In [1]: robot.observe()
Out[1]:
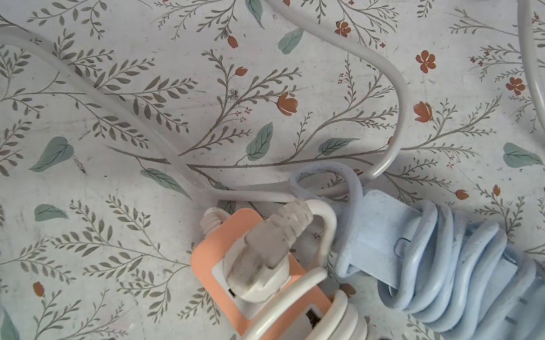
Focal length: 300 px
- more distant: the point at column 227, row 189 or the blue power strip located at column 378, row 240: the point at column 227, row 189
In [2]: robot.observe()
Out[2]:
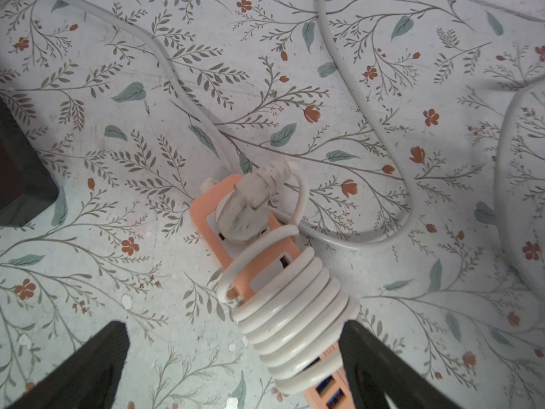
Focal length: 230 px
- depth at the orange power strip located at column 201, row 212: 15 cm
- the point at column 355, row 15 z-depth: 24 cm
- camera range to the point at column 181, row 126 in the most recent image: 20 cm
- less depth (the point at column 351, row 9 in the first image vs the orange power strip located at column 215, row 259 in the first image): the orange power strip located at column 215, row 259 in the first image
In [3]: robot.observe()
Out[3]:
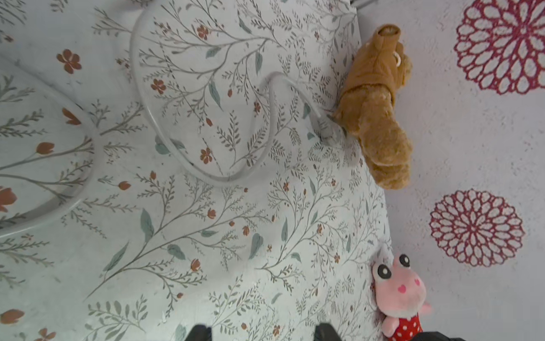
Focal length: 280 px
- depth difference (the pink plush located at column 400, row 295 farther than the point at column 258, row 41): 19 cm
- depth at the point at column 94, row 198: 22 cm
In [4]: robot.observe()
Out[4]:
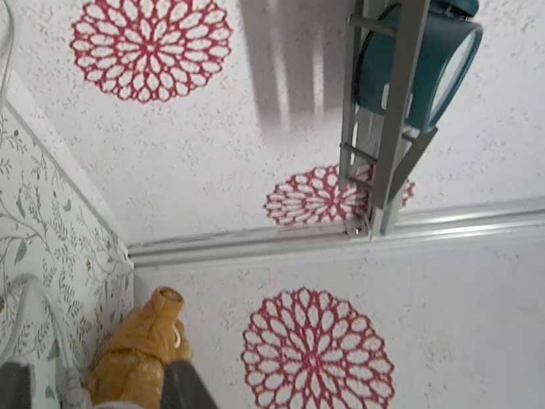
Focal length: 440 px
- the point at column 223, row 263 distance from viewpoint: 86 cm
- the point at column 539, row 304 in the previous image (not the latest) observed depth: 59 cm
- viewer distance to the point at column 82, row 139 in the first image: 21 cm
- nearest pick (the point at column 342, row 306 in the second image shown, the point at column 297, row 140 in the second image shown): the point at column 342, row 306 in the second image shown
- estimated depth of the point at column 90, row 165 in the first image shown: 20 cm
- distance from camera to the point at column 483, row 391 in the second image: 21 cm
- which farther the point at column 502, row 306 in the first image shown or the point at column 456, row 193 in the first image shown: the point at column 456, row 193 in the first image shown
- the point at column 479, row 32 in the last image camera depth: 39 cm
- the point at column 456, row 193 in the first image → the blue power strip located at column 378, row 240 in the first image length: 9 cm
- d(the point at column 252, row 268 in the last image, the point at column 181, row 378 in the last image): 77 cm
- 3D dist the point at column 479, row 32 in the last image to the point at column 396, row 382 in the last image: 52 cm
